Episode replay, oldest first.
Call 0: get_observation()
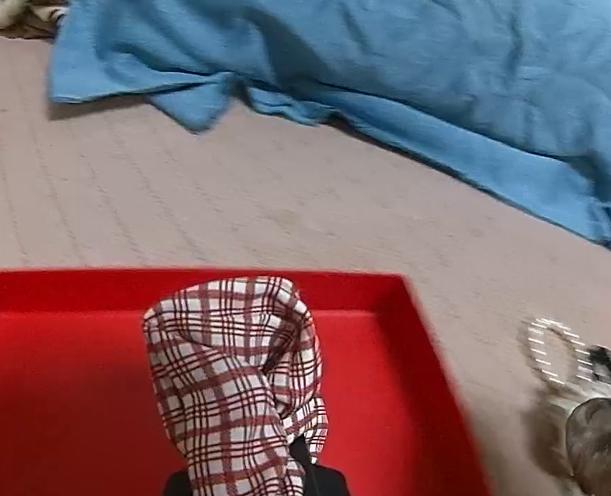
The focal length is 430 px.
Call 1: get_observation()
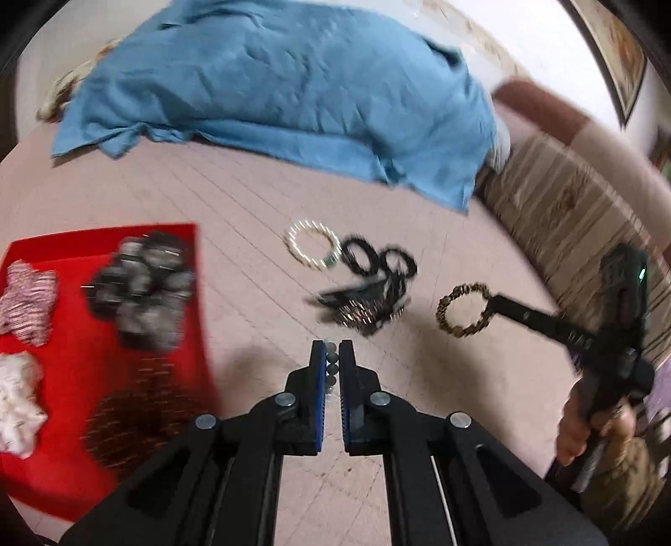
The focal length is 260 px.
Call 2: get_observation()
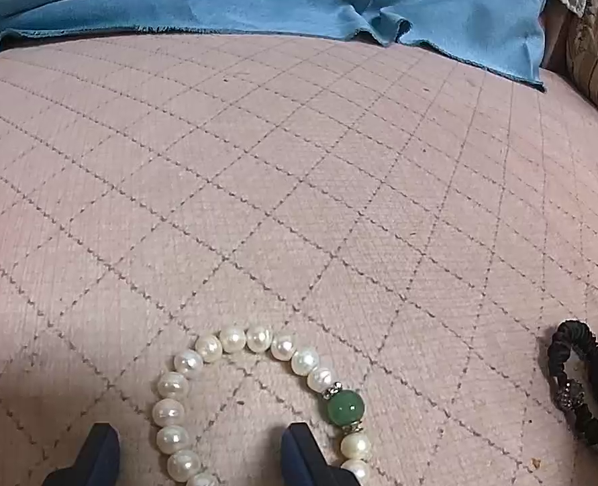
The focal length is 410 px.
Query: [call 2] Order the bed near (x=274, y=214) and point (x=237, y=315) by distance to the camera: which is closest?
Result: That's point (x=237, y=315).
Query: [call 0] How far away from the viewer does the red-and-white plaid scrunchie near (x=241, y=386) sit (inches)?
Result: It's about 3.2 inches away.
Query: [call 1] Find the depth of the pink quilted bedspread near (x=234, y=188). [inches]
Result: I'd say 12.2 inches.
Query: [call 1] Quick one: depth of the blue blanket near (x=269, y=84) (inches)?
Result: I'd say 13.3 inches.
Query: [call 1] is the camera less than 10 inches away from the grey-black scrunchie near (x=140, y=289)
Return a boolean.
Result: true
